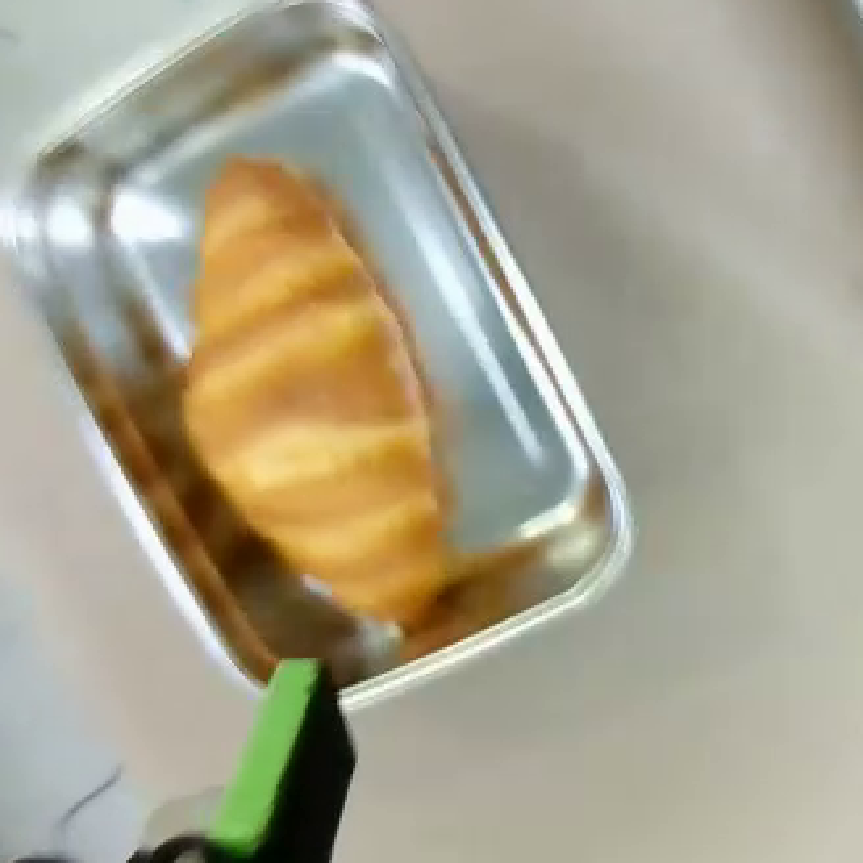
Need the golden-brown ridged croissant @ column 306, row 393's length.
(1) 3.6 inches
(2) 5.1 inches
2

